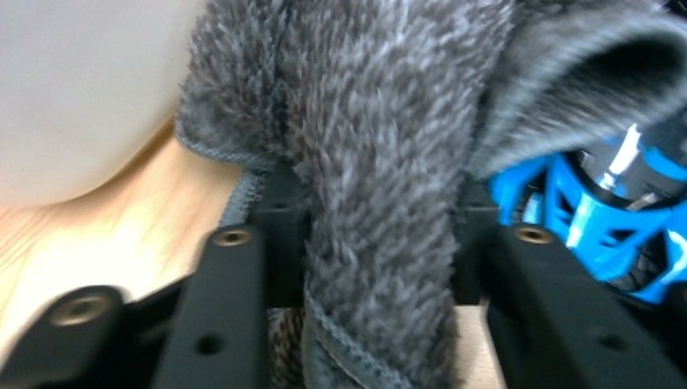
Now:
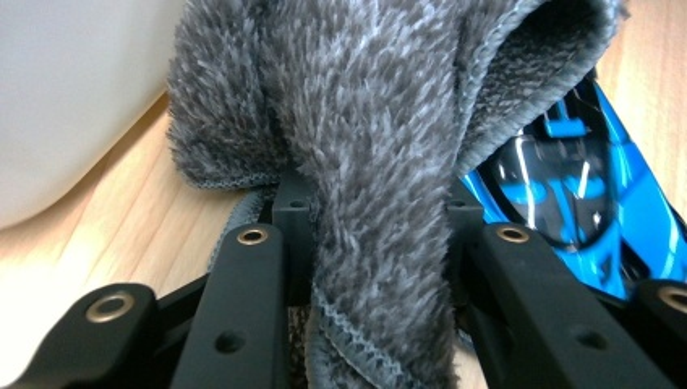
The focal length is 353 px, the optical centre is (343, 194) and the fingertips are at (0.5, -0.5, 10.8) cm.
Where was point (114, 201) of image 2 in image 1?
[162, 181]
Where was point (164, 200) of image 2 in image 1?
[206, 182]
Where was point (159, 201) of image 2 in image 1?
[202, 184]
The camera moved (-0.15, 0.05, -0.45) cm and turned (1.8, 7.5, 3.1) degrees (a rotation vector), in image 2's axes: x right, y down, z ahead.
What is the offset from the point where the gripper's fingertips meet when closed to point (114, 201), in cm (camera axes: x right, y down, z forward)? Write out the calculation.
In image 1: (162, 181)
Lens distortion: small
Corrected for the turn = (162, 181) rotated by (-1.8, -7.5, -3.1) degrees = (99, 203)
Shift in x = 99 - 114 = -15 px
Pixels from centre = 99 - 343 = -244 px
Depth = (focal length × move right - pixels from centre × move ahead) / shift = (353 × (-0.15) - (-244) × (-0.45)) / (-15) = (-52.95 - 109.8) / (-15) = -162.75 / (-15) = 10.8 cm
Right of the camera = (x - centre x) × depth / focal length = (114 - 343) × 10.8 / 353 = -7.0 cm
Down from the camera = (y - centre y) × depth / focal length = (201 - 194) × 10.8 / 353 = 0.2 cm
Offset = (right, down, depth) - fingertips = (-7.0, 0.2, 10.8) - (0.5, -0.5, 10.8) = (-7.5, 0.7, 0.0) cm
If I closed now, would that point be between the fingertips? no
